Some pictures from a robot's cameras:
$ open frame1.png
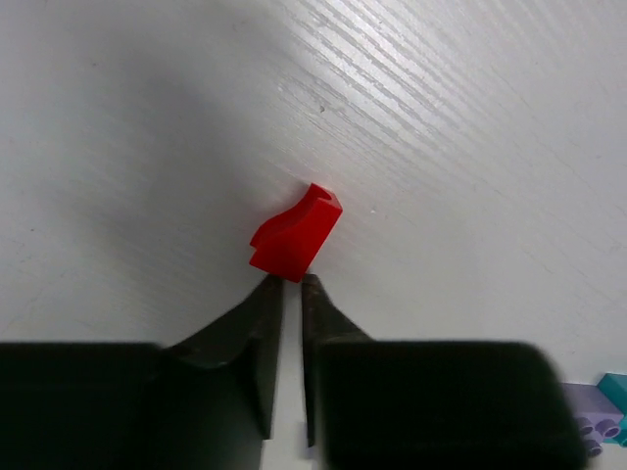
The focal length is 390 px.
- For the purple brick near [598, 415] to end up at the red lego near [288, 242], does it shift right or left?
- Left.
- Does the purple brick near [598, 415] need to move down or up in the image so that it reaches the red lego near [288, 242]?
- Up.
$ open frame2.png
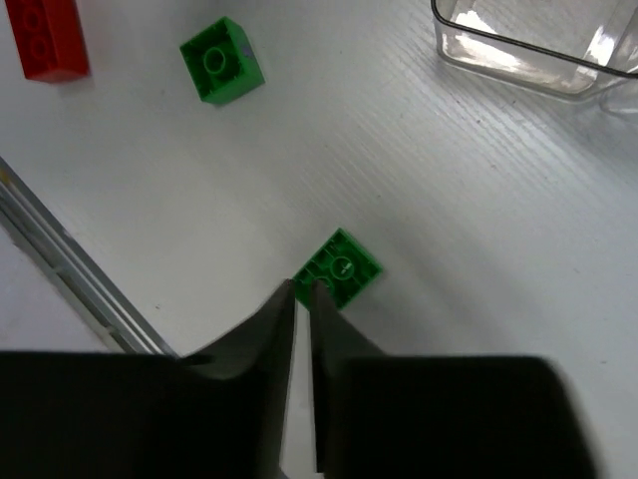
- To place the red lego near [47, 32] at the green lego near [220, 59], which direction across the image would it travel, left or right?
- Right.
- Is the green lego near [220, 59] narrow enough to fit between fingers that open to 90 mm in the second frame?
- Yes.
